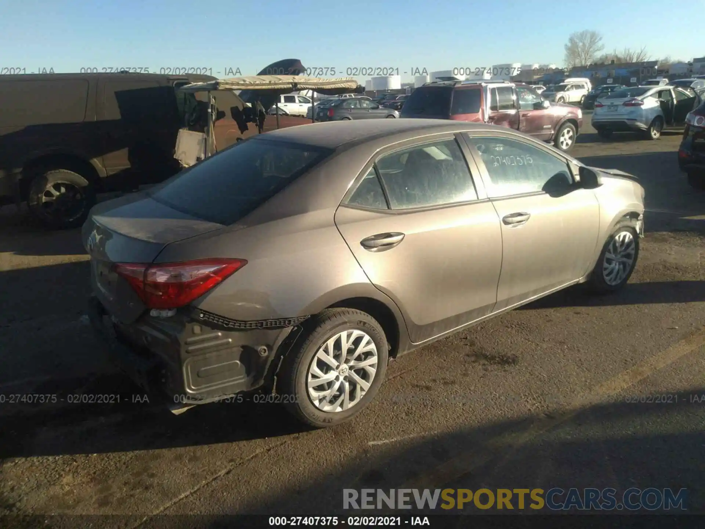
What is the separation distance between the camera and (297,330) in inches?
121

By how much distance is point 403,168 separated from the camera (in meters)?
3.64

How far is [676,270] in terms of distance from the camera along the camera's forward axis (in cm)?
596

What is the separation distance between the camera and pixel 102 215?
3.43m

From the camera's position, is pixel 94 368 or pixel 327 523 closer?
pixel 327 523

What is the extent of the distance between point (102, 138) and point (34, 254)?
195 centimetres

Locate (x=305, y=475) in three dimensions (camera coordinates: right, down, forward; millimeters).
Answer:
(-245, 1093, 2979)

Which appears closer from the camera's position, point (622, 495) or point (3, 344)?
point (622, 495)

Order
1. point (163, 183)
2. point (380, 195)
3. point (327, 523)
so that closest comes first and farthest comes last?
point (327, 523)
point (380, 195)
point (163, 183)

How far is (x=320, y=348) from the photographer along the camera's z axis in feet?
10.3

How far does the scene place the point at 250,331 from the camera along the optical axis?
293 centimetres

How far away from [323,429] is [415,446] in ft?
1.83

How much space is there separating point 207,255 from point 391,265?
1.09m

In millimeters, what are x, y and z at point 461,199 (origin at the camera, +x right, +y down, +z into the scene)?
(727, -434, 3820)

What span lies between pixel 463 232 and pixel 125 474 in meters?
2.42

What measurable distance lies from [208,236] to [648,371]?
3062 millimetres

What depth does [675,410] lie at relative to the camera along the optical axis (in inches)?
137

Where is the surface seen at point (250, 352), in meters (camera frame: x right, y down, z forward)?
(-0.53, 0.46, 2.96)

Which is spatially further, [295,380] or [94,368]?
[94,368]

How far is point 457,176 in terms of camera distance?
3867 mm

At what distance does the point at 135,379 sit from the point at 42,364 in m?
1.55

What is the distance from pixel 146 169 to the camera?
811cm

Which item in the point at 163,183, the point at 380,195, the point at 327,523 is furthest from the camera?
the point at 163,183
